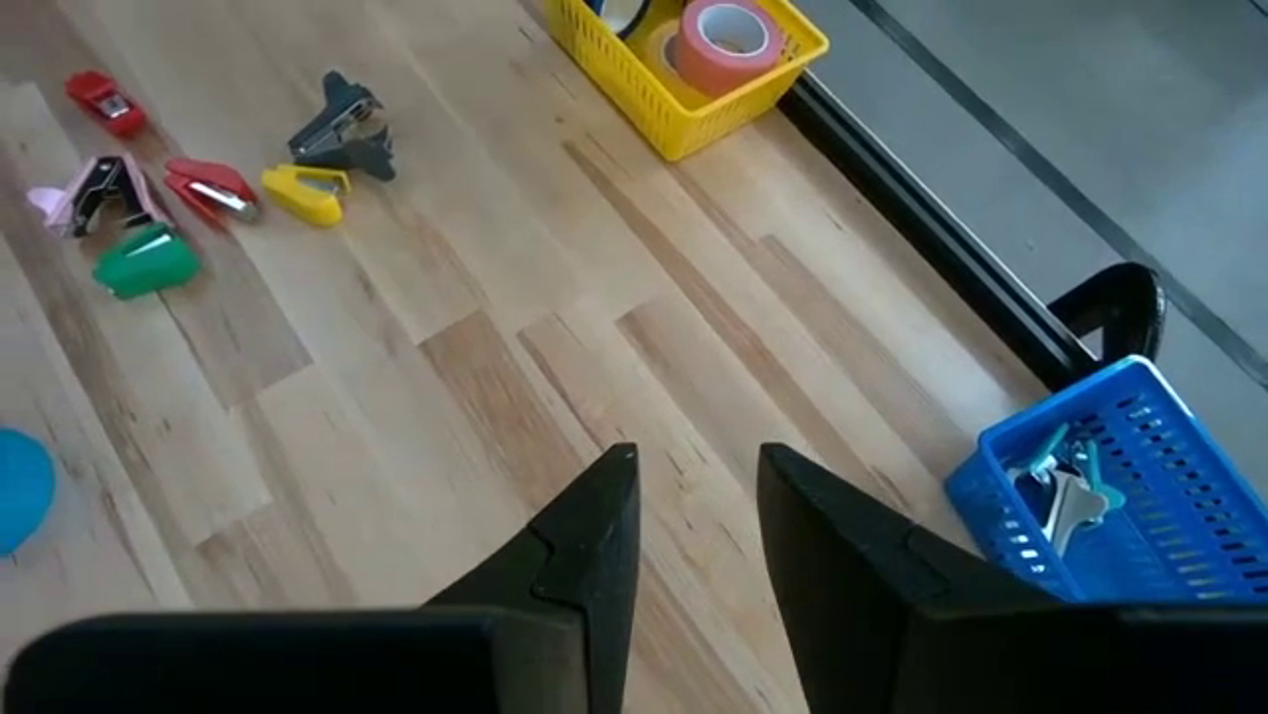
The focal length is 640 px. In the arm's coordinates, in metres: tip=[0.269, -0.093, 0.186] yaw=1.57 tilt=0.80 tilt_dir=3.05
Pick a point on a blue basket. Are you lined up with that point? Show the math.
Blue basket: at (1090, 486)
Going straight down, the gripper lands at: (627, 586)
Offset right in the image ≈ 0.232 m
Offset up in the image ≈ 0.049 m
Image right, in the arm's axes = (cos(yaw), sin(yaw)) = (cos(1.57), sin(1.57)) = (0.001, 1.000)
Image up, in the arm's axes = (-sin(yaw), cos(yaw)) = (-1.000, 0.001)
Move = offset right * image right + offset up * image up = 0.232 * (0.001, 1.000) + 0.049 * (-1.000, 0.001) = (-0.049, 0.232) m
Goal = tip + move = (0.269, -0.093) + (-0.049, 0.232) = (0.220, 0.139) m
Length of the move = sqrt((-0.049)^2 + 0.232^2) = 0.237 m
Lined up (within 0.02 m)? 0.237 >= 0.02, so no
